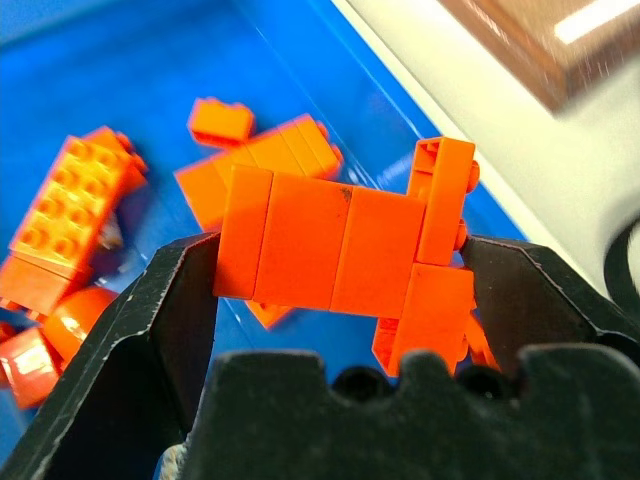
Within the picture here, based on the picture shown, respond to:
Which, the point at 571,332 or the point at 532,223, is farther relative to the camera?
the point at 532,223

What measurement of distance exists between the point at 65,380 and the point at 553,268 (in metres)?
0.080

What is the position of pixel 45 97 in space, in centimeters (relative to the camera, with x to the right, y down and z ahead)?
(-14.4, -7.6, 20.8)

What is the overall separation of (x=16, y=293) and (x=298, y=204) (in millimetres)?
137

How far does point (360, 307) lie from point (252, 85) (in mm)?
167

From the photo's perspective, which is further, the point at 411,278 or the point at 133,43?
the point at 133,43

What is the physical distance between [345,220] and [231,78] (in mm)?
163

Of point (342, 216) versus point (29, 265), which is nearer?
point (342, 216)

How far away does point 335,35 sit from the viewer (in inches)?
7.21

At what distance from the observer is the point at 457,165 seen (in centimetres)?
9.6

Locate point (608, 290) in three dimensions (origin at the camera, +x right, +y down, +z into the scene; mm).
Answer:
(153, 27, 204)

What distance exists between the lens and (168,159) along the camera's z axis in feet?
0.664

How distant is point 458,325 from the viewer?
0.098 metres

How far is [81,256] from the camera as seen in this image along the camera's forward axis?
0.164 metres

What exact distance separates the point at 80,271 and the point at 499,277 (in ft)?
0.523

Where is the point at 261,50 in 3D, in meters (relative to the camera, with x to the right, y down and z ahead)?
(-0.031, -0.110, 0.228)

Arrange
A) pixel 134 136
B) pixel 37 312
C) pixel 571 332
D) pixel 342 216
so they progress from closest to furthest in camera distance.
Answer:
pixel 571 332, pixel 342 216, pixel 37 312, pixel 134 136

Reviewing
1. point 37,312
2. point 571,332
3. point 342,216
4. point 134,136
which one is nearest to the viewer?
point 571,332

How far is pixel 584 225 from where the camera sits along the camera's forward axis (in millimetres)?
218

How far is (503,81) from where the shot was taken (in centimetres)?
24.4

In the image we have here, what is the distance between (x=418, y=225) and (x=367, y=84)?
11.0 cm

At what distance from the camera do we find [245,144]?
0.190m

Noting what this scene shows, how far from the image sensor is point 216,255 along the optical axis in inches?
3.72
